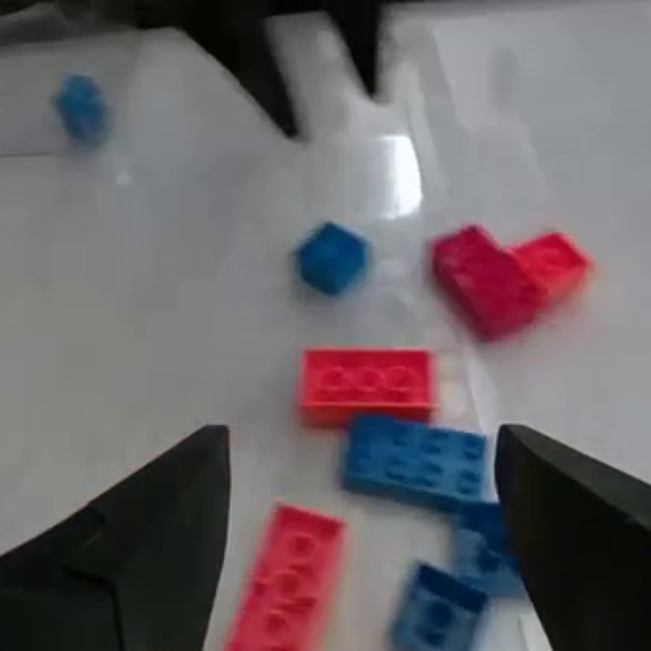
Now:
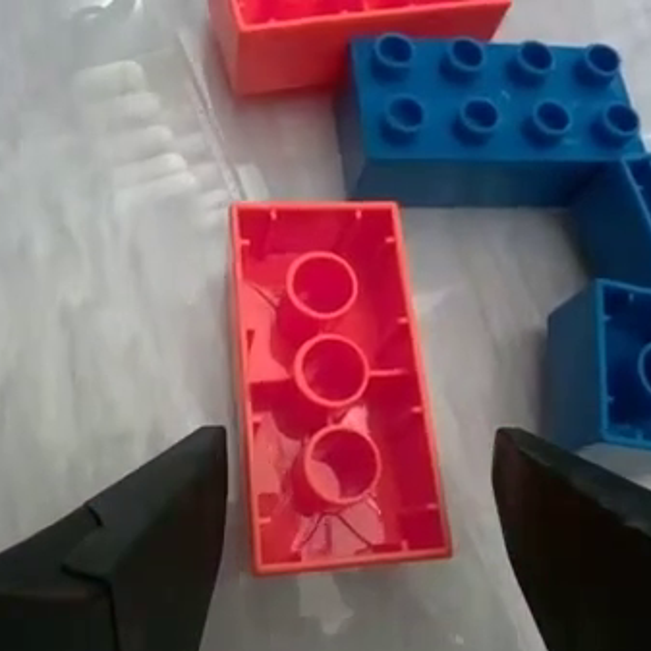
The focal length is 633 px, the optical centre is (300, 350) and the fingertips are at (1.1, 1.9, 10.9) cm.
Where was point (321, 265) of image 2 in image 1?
[303, 540]
